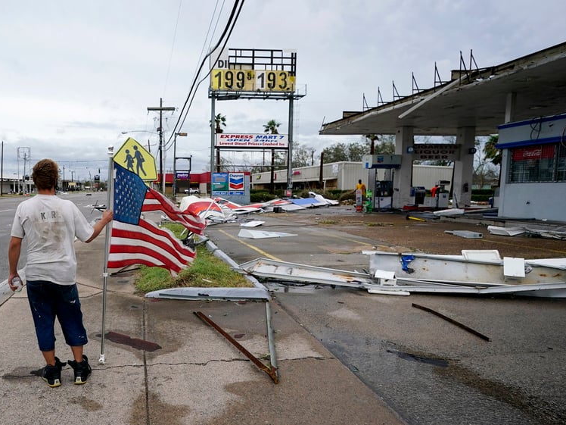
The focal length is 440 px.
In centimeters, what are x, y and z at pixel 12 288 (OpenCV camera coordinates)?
(-207, 58, 338)

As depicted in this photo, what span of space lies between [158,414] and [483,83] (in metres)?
16.5

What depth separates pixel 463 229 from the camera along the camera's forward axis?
15871 millimetres

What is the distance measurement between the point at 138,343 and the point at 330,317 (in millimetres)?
2313

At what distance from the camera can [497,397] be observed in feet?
11.3

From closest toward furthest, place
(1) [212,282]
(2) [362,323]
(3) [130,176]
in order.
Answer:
(3) [130,176]
(2) [362,323]
(1) [212,282]

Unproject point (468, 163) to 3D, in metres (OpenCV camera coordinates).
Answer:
(11.04, -2.92, 25.70)

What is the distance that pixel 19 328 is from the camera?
4848 mm

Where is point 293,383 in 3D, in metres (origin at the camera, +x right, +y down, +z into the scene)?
(0.09, 1.43, 3.65)

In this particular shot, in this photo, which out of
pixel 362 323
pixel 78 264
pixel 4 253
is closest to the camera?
pixel 362 323

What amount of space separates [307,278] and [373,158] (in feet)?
66.7

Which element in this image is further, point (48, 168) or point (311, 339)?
point (311, 339)

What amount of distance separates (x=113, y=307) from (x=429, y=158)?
957 inches

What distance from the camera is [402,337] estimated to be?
4.79 m

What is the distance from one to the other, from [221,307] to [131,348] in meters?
1.57

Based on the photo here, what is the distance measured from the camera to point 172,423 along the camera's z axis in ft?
9.95

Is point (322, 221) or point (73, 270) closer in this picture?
point (73, 270)

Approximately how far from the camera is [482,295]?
6.48 meters

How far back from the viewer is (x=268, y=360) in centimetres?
408

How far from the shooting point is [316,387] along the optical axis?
11.8 ft

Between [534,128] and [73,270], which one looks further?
[534,128]

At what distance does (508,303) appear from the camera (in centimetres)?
616

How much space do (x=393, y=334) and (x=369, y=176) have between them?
2360cm
